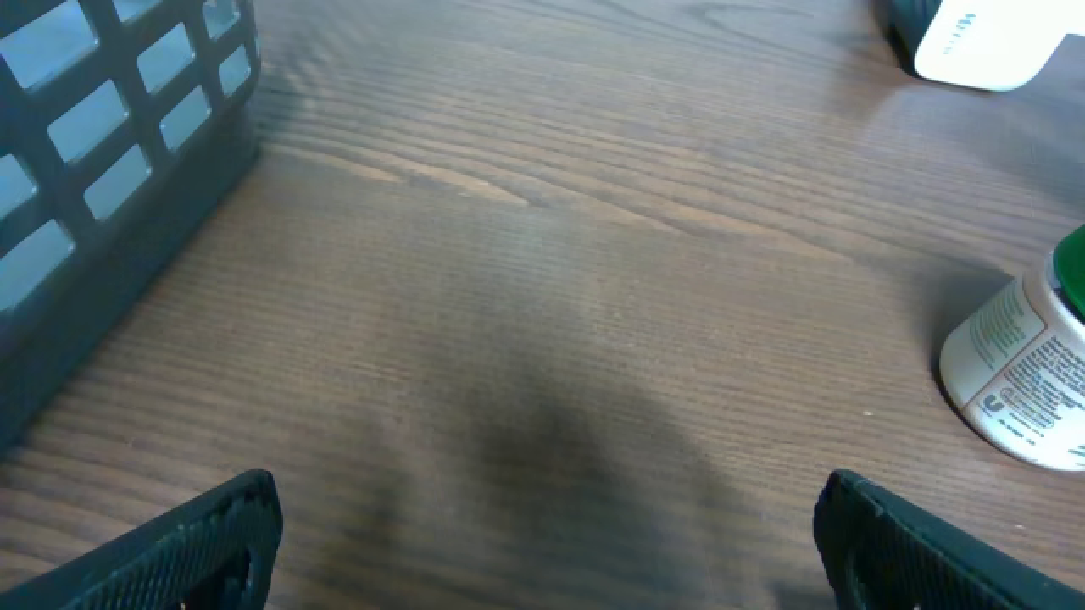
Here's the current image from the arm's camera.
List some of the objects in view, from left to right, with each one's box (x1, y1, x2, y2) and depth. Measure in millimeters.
- gray plastic basket: [0, 0, 259, 447]; 162 mm
- white jar with green lid: [939, 227, 1085, 471]; 190 mm

